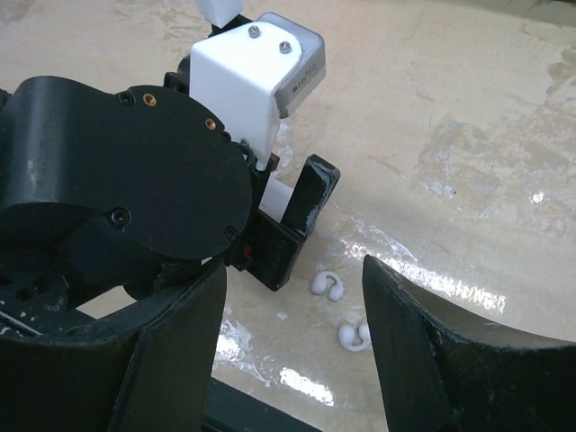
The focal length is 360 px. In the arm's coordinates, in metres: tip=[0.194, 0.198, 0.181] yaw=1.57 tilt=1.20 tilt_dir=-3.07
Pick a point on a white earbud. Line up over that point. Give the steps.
White earbud: pixel (322, 279)
Where the gripper would land: (328, 301)
Offset right in the image ≈ -0.004 m
Offset up in the image ≈ 0.018 m
Image right, in the arm's axes = (cos(yaw), sin(yaw)) = (cos(1.57), sin(1.57)) = (0.001, 1.000)
Image up, in the arm's axes = (-sin(yaw), cos(yaw)) = (-1.000, 0.001)
Move = offset right × image right + offset up × image up = -0.004 × (0.001, 1.000) + 0.018 × (-1.000, 0.001) = (-0.018, -0.004) m
Target = tip + move = (0.194, 0.198) + (-0.018, -0.004) = (0.176, 0.194) m
Length of the move = √((-0.018)² + (-0.004)²) = 0.018 m
Lined up to begin with (within 0.02 m)? 0.018 < 0.02, so yes
